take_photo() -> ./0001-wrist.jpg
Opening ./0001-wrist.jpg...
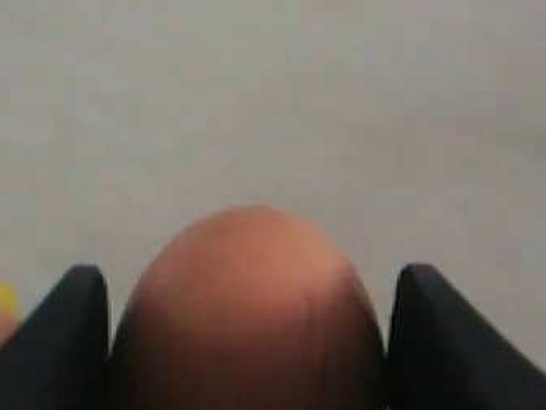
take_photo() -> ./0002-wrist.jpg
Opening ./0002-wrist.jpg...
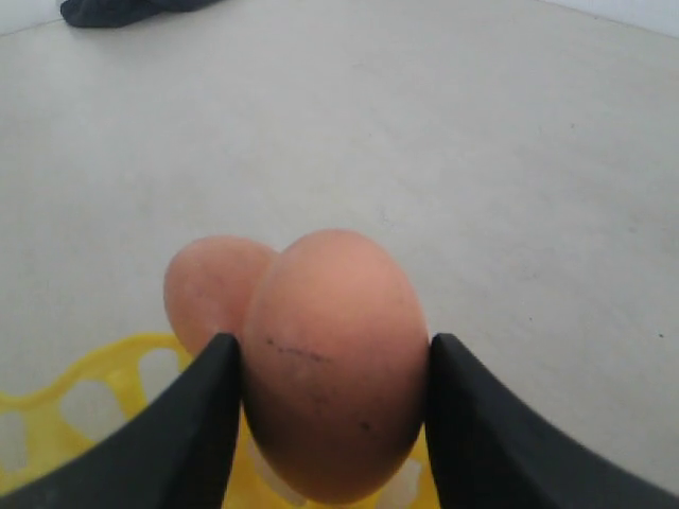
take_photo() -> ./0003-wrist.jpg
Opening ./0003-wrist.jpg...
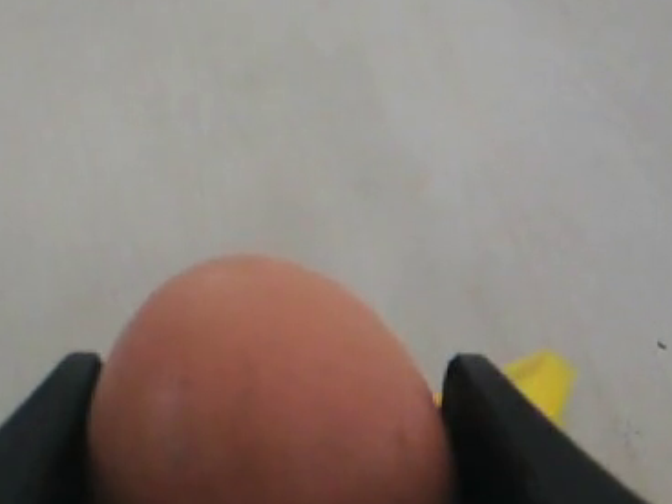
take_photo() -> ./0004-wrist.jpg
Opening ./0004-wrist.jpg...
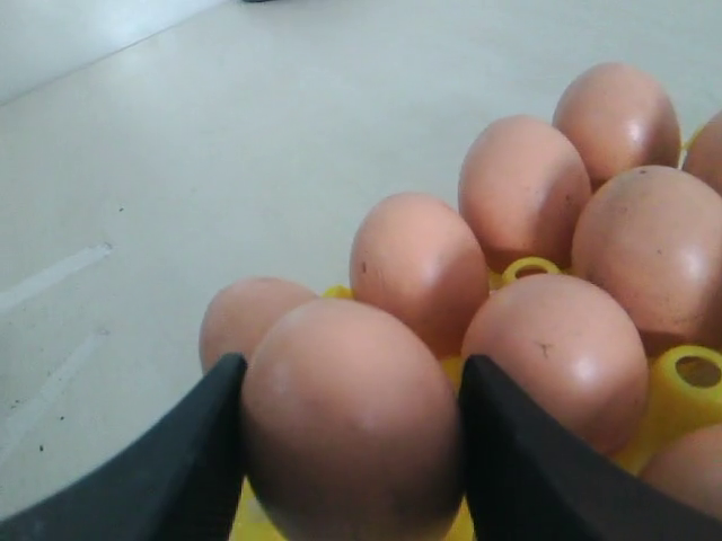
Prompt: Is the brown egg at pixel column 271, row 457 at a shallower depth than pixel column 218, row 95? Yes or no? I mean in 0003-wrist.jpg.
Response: Yes

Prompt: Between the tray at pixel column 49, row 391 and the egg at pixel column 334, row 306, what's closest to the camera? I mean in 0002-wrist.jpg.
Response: The egg

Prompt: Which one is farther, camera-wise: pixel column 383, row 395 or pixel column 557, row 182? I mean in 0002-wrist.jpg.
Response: Pixel column 557, row 182

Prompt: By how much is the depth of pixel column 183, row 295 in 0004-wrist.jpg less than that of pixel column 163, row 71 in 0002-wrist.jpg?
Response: 19.0 centimetres

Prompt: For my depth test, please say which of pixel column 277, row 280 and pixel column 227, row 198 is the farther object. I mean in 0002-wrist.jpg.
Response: Pixel column 227, row 198

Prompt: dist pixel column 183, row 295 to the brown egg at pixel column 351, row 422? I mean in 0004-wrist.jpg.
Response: 21.6 centimetres

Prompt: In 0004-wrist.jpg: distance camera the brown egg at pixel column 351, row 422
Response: 8.9 centimetres

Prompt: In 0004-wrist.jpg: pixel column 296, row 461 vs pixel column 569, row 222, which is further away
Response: Pixel column 569, row 222

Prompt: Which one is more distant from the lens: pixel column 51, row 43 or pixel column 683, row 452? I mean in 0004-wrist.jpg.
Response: Pixel column 51, row 43

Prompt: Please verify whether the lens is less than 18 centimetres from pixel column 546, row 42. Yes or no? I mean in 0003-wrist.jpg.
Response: No

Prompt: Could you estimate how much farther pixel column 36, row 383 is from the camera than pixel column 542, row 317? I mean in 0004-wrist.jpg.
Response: 14.7 centimetres

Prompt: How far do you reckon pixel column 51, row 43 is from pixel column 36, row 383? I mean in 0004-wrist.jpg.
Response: 50.4 centimetres

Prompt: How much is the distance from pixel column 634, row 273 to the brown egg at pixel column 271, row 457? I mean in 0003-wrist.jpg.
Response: 15.9 centimetres

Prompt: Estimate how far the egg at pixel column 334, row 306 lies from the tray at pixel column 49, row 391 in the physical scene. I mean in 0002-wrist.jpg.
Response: 16.9 centimetres

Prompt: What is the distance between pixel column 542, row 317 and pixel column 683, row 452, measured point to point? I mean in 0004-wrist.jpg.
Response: 3.4 centimetres

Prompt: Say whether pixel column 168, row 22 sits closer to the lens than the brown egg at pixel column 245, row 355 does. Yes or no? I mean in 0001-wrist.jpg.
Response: No

